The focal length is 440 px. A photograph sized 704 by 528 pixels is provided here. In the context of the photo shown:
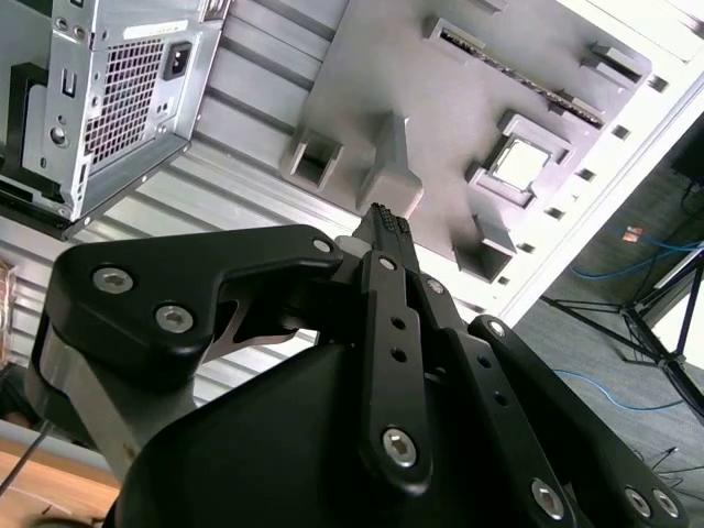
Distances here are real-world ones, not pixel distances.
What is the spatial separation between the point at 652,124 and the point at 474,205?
148 millimetres

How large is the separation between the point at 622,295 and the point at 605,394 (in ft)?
1.510

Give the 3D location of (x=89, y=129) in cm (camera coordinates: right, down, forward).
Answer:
(-14.0, -7.0, 23.1)

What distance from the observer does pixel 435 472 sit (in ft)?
0.234

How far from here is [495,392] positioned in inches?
3.43

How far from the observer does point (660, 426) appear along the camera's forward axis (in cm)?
170.4

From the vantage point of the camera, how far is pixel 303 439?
0.067 metres

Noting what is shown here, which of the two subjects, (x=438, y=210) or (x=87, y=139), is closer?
(x=87, y=139)

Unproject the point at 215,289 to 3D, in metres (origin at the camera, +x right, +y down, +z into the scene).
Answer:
(-0.026, 0.006, 0.084)

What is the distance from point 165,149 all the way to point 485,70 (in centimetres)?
24.8

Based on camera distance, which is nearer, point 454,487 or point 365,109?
point 454,487

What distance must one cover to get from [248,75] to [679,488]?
246.2cm

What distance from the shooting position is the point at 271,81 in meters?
0.342

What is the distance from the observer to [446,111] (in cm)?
33.8

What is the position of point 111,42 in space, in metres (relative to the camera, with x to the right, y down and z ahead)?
(-0.104, -0.095, 0.188)

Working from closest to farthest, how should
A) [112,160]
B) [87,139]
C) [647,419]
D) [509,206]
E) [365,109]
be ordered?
[87,139], [112,160], [365,109], [509,206], [647,419]

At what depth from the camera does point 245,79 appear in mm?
343

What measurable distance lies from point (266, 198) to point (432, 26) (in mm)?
194

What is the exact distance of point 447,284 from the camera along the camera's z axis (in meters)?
0.426

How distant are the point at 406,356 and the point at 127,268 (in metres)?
0.055

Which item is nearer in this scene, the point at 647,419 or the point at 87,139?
the point at 87,139

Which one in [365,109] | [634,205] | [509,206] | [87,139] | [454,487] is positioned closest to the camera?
[454,487]

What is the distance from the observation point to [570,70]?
1.037 feet
